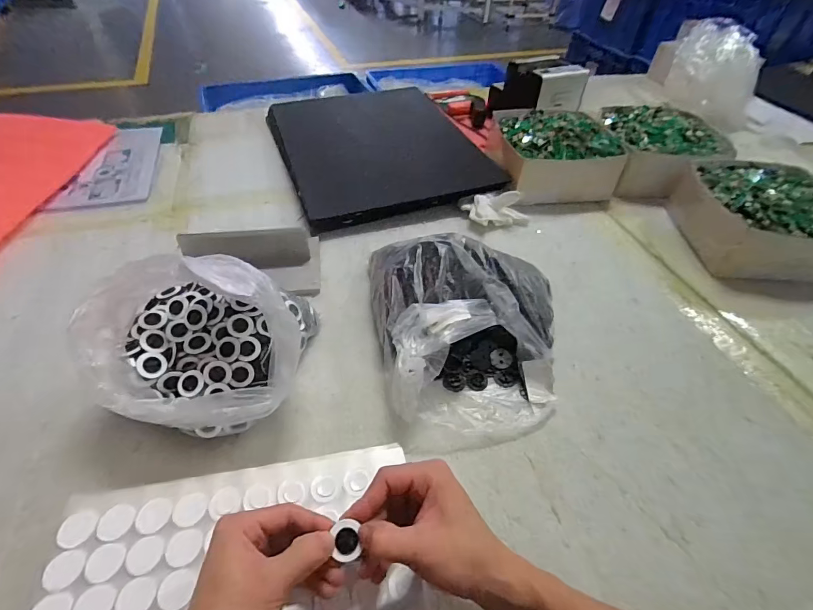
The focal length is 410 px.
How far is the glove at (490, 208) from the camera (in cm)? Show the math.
Edge pixels: (459, 206), (520, 198)
Physical span ≈ 10.8 cm
Span in pixels = √((520 - 459)² + (206 - 198)²) = 62 px
Distance = focal length × physical span / span in pixels = 410 × 10.8 / 62 = 71.4 cm
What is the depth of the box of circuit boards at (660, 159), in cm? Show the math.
Edge pixels: (600, 110), (735, 157)
Physical span ≈ 29.1 cm
Span in pixels = √((735 - 600)² + (157 - 110)²) = 143 px
Distance = focal length × physical span / span in pixels = 410 × 29.1 / 143 = 83.4 cm
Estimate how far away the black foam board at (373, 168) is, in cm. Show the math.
Edge pixels: (305, 220), (507, 173)
Physical span ≈ 40.4 cm
Span in pixels = √((507 - 305)² + (220 - 173)²) = 207 px
Distance = focal length × physical span / span in pixels = 410 × 40.4 / 207 = 80.0 cm
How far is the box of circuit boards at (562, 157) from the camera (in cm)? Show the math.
Edge pixels: (501, 154), (627, 154)
Physical span ≈ 25.0 cm
Span in pixels = 627 - 501 = 126 px
Distance = focal length × physical span / span in pixels = 410 × 25.0 / 126 = 81.3 cm
